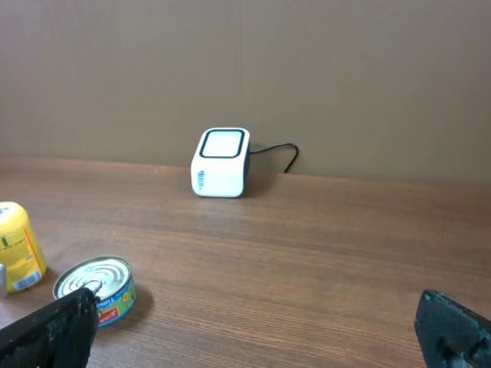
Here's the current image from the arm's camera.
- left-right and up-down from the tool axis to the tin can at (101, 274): 16.4 cm left, 16.0 cm down
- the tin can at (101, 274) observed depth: 34.6 cm
